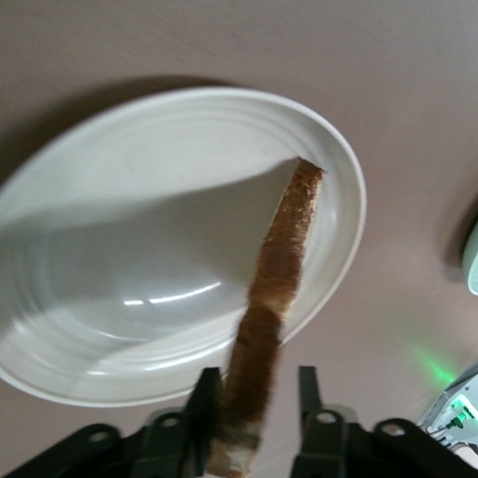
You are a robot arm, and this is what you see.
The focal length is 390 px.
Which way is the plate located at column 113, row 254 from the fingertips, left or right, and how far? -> Left by 7.1 cm
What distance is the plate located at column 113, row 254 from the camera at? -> 18.1 cm
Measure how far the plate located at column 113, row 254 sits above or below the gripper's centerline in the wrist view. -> Up by 5.5 cm
